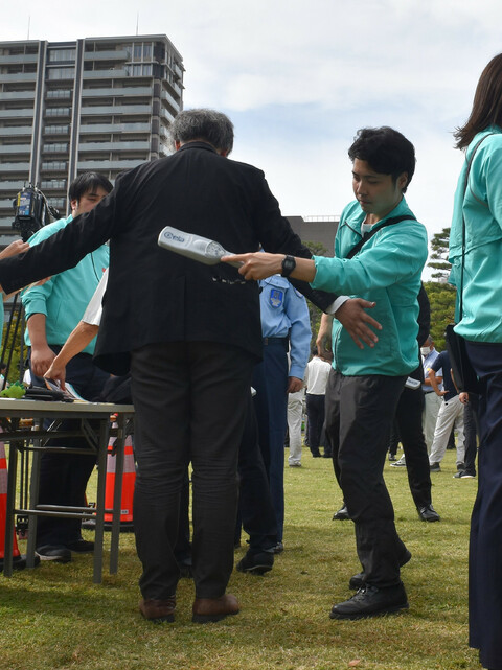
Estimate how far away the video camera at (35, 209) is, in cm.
450.4
